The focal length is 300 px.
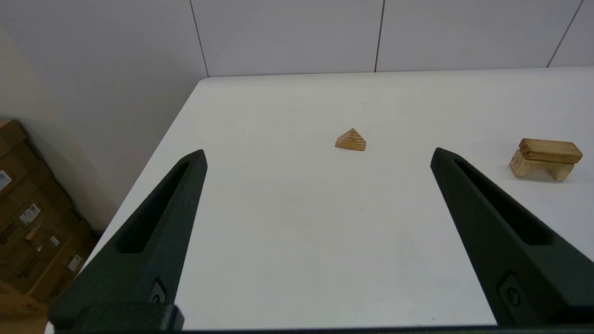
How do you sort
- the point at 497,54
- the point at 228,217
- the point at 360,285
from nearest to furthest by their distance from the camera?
the point at 360,285
the point at 228,217
the point at 497,54

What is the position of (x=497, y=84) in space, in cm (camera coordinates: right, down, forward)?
(41.9, -18.5, 63.6)

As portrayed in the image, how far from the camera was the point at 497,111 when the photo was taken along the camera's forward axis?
1.815 ft

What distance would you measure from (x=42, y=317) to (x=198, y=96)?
3.379 feet

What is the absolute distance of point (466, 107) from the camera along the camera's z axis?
56.6 centimetres

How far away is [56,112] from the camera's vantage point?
0.853 meters

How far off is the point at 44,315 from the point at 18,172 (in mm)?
521

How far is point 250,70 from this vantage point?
27.70 inches

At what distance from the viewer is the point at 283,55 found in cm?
68.0

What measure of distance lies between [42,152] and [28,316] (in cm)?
58.0

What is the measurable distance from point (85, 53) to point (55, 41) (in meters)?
0.058

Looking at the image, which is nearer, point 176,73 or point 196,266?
point 196,266

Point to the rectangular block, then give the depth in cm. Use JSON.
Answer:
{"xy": [550, 150], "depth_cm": 39.0}

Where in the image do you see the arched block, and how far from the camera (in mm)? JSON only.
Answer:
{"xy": [533, 167], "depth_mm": 402}

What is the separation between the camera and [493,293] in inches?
3.24

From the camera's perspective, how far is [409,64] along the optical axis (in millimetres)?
690

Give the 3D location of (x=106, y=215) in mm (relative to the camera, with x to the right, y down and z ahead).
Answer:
(-775, 179, 1178)

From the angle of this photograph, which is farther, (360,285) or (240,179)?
(240,179)

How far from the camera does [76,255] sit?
1.144m

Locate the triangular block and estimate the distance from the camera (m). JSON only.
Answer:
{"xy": [351, 139], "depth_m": 0.482}
